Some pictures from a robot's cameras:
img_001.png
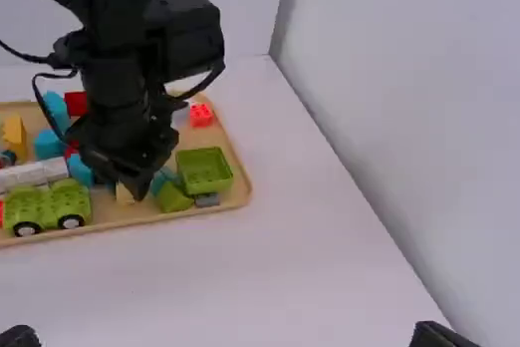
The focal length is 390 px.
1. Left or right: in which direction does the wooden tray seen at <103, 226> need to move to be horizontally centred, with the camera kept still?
right
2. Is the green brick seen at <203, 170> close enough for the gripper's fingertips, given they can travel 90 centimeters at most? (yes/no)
yes
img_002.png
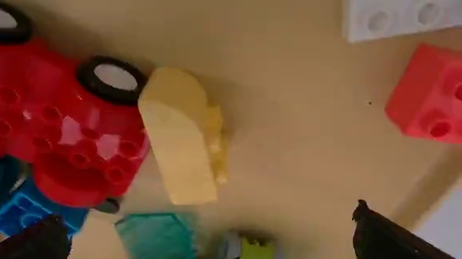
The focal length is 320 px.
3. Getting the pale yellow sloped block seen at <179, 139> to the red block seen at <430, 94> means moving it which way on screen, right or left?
right
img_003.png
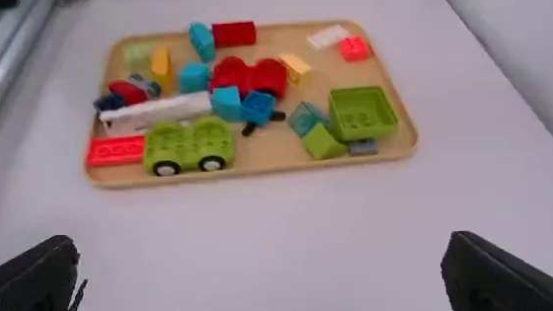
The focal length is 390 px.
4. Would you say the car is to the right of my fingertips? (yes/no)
no
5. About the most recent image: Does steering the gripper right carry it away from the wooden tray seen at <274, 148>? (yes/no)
no
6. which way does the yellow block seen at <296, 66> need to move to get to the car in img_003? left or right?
left
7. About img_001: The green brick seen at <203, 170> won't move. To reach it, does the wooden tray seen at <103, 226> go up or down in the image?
up
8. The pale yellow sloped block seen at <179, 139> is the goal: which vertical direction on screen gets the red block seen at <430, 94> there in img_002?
down
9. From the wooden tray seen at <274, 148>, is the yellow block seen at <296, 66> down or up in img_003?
up
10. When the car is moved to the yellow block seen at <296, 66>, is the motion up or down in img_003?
up
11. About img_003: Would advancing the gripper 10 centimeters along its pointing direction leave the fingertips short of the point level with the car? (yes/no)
yes
